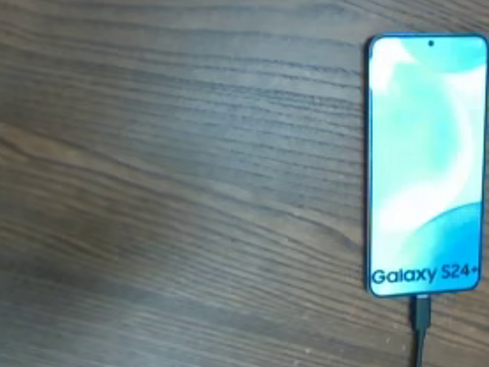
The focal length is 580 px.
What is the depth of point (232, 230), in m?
0.34
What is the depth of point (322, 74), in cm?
33.5
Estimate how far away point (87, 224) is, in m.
0.33
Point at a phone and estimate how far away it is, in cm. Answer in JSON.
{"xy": [429, 67], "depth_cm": 33.5}
